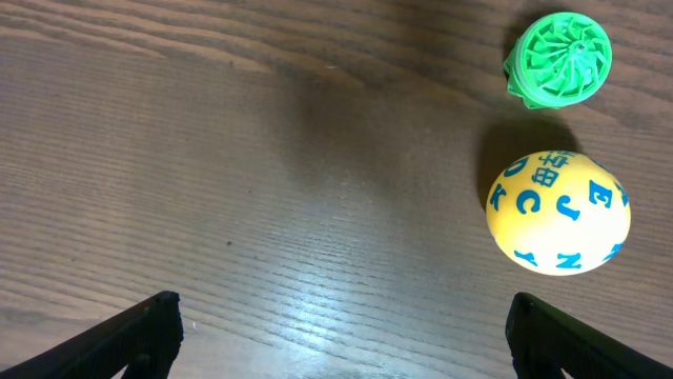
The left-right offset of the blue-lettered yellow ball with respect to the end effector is 10.2 cm to the right.
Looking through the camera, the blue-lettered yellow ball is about 15.7 cm away.
